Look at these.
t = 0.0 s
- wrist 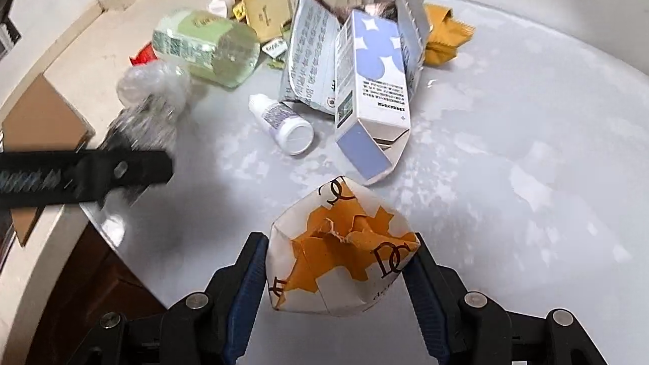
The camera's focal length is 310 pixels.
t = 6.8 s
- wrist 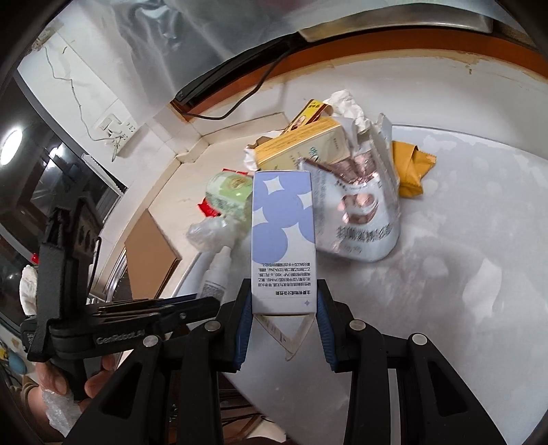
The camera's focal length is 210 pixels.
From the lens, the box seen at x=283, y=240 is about 11.9 cm away.
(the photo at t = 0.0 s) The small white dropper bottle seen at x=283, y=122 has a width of 2.3 cm.
